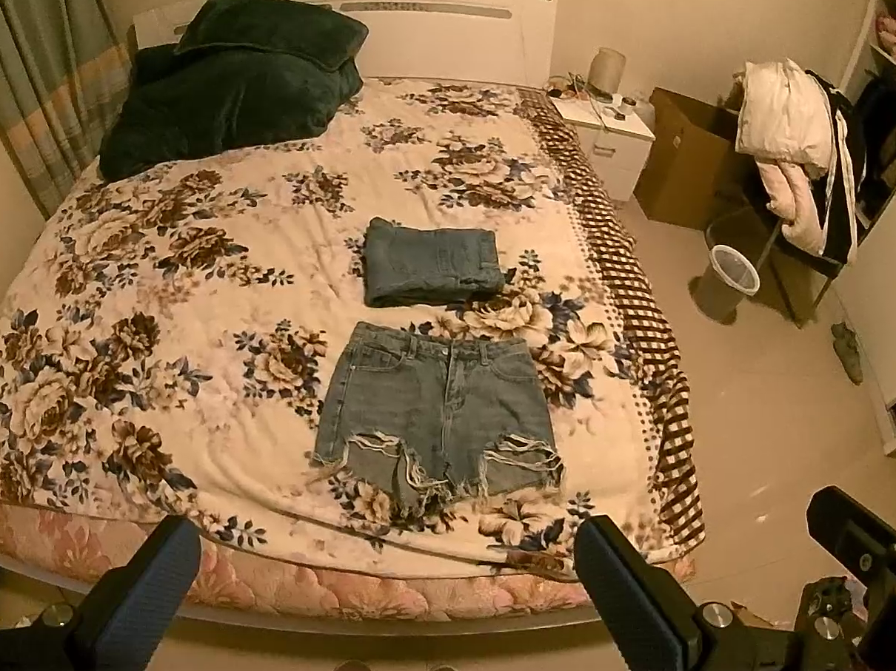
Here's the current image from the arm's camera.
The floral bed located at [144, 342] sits 0.876m from the camera.
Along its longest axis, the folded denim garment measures 0.288m.
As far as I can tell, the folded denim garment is 0.897m from the camera.
